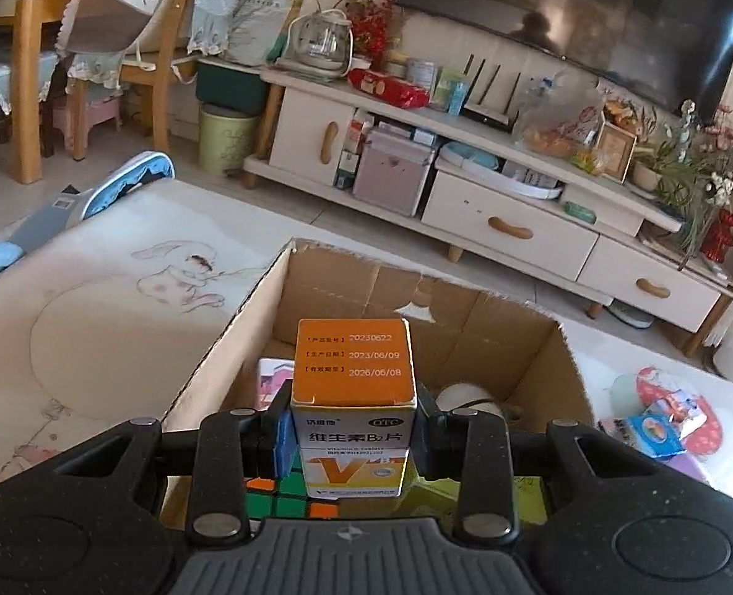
The scene depth at the surface at 249,179 is 149 cm.
The surface at 303,111 and the surface at 419,133 sit about 36 cm from each other.
Taking depth into account, the surface at 249,179 and the surface at 454,36 are 85 cm apart.
The actual distance between the surface at 626,398 and the surface at 384,423 is close to 41 cm.
The distance between the lens and the surface at 626,398 is 42 cm.
